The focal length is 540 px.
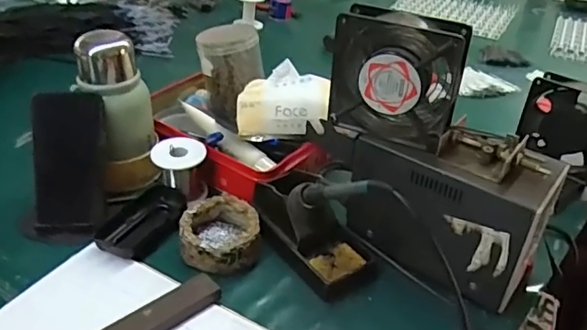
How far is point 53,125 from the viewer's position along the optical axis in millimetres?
581

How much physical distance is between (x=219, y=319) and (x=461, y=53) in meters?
0.33

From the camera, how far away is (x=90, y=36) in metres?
0.61

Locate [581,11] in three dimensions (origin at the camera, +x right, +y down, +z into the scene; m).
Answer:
(0.737, -0.394, 1.376)

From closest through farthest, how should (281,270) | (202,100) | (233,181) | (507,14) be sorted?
(281,270) < (233,181) < (202,100) < (507,14)

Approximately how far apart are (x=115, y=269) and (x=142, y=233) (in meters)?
0.05

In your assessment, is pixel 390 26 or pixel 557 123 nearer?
pixel 390 26

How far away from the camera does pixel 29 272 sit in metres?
0.55

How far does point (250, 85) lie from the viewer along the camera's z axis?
70.0 centimetres

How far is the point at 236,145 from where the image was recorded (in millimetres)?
646

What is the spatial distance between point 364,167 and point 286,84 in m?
0.18

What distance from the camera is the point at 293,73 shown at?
0.68 metres

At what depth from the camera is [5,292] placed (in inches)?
20.66

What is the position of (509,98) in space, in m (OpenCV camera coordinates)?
(0.384, -0.118, 0.958)

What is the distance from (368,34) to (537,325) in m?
0.37

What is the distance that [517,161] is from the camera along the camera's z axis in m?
0.49

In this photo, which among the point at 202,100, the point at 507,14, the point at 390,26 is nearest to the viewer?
the point at 390,26

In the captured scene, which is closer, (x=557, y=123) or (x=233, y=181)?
(x=233, y=181)

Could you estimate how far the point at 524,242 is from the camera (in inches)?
19.13

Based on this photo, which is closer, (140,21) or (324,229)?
(324,229)

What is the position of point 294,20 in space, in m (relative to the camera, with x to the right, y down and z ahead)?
(0.002, -0.331, 1.231)

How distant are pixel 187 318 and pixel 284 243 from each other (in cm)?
12.6

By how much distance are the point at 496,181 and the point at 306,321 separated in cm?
22.5
